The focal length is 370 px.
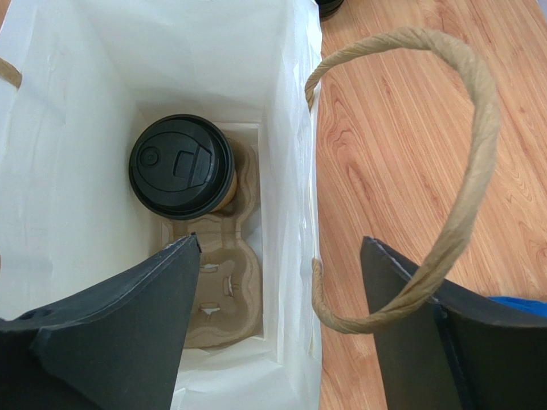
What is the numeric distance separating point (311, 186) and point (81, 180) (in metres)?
0.143

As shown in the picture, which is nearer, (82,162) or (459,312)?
(459,312)

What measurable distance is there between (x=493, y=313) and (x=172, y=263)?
8.8 cm

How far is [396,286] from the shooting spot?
0.338 ft

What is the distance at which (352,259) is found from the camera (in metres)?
0.415

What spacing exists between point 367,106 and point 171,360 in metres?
0.405

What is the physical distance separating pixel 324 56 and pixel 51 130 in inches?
14.29

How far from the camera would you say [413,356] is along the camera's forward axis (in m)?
0.091

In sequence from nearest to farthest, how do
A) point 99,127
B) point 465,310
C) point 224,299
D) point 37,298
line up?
1. point 465,310
2. point 37,298
3. point 99,127
4. point 224,299

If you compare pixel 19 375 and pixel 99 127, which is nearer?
pixel 19 375

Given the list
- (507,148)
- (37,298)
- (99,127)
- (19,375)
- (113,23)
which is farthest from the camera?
(507,148)

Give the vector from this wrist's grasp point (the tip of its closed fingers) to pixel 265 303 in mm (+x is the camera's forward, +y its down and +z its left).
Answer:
(195, 75, 9)

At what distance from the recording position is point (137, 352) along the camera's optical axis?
0.090 m

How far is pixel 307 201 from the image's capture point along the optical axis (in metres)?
0.159

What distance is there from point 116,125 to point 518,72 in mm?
502

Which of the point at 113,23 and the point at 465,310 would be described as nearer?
the point at 465,310

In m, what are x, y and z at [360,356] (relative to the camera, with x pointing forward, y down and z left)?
(0.396, 0.164, -0.095)

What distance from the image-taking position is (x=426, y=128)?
0.452 m

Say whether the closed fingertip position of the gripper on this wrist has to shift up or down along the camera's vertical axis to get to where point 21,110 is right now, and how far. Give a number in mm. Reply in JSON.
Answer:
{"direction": "up", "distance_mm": 57}

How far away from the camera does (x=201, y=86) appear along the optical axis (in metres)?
0.285

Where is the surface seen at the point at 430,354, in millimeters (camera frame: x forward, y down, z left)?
(80, 33, -35)

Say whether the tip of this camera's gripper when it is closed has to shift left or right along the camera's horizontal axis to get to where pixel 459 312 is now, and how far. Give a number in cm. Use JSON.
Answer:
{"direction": "right", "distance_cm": 3.5}

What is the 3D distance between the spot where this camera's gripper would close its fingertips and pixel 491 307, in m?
0.084

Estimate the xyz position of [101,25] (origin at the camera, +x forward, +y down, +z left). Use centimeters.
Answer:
(20.7, -10.1, 9.7)

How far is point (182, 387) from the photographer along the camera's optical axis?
0.630 ft

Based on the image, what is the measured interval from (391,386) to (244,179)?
29.2 cm

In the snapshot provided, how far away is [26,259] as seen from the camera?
0.163 m
